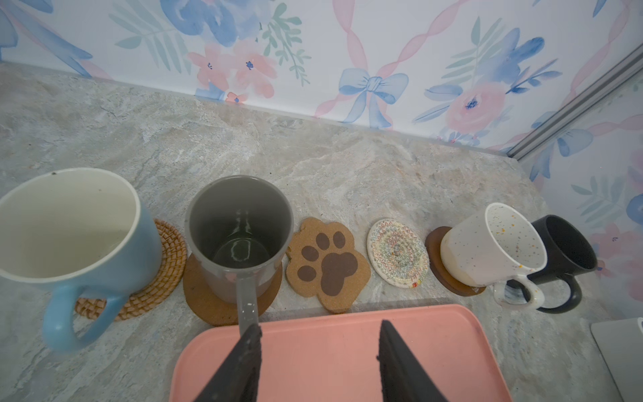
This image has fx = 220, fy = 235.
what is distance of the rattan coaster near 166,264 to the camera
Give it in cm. The camera is 25.4 cm from the rattan coaster near 166,264.
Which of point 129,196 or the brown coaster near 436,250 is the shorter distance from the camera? Point 129,196 is closest.
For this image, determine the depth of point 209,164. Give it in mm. The camera is 341 mm from point 209,164.
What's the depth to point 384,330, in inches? 3.5 in from the camera.
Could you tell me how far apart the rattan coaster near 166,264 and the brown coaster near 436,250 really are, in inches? That's roughly 15.0 in.
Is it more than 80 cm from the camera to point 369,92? no
